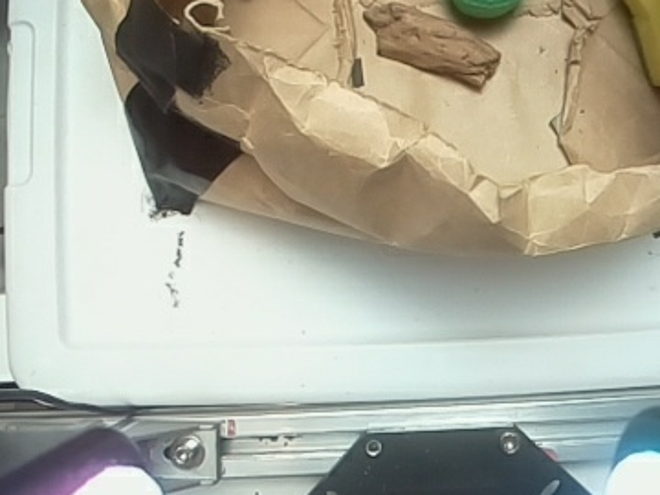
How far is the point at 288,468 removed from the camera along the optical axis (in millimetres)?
272

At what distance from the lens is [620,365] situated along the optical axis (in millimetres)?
263

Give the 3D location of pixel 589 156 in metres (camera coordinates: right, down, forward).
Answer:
(0.121, -0.043, 0.276)

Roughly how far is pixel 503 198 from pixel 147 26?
4.95 inches

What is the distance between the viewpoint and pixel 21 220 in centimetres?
29.1

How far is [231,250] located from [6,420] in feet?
0.441

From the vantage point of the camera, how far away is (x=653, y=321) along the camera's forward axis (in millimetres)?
264

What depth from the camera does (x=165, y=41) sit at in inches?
7.69

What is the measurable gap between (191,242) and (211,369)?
0.194 feet

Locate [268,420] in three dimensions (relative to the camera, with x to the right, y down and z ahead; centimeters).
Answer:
(-2.8, 7.8, 27.5)

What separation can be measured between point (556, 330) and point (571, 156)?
3.21 inches

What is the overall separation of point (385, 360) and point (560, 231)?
11.4 centimetres

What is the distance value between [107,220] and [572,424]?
0.235 meters

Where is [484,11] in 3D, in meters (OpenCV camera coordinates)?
(0.069, -0.106, 0.267)

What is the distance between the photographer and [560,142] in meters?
0.277

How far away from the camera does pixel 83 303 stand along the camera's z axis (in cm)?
28.7

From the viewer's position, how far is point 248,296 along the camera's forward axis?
11.06 inches

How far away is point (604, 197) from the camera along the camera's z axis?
182 millimetres
